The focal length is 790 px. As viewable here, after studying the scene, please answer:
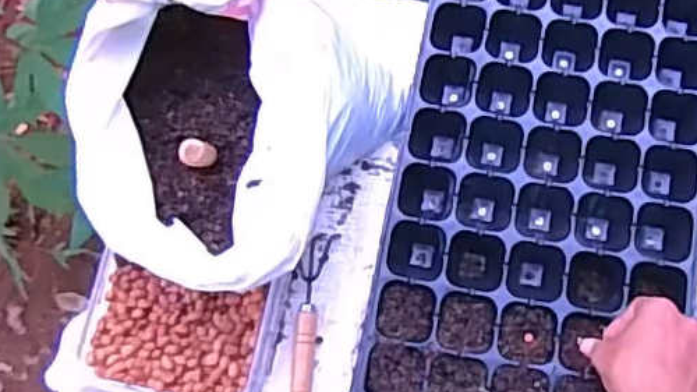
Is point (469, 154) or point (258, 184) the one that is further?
point (469, 154)

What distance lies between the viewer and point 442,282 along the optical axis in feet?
2.185

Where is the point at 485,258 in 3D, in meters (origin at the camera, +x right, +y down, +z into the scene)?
(0.125, 0.057, 0.710)

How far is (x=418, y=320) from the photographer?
0.674 m

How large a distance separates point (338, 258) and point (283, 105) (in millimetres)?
169

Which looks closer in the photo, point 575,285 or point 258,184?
point 258,184

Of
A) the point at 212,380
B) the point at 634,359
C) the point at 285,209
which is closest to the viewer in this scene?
the point at 634,359

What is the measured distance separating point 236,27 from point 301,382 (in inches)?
12.55

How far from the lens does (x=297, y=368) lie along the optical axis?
69.8 cm

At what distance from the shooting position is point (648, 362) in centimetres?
54.6

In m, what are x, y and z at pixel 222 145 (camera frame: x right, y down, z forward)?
(-0.101, -0.042, 0.662)

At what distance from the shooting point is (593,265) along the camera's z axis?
2.276ft

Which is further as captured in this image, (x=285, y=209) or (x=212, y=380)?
(x=212, y=380)

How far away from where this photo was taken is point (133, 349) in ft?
2.310

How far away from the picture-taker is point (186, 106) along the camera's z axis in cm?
68.2

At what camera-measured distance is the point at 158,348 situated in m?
0.702

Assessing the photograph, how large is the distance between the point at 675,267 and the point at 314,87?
1.105 feet

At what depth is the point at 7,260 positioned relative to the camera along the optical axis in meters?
1.465

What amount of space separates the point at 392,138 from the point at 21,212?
3.182 feet

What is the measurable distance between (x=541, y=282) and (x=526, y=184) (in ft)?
0.302

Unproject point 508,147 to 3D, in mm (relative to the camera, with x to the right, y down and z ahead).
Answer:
(149, -45, 720)

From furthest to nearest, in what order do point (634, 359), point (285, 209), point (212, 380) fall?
point (212, 380)
point (285, 209)
point (634, 359)

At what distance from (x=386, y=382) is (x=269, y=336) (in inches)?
4.57
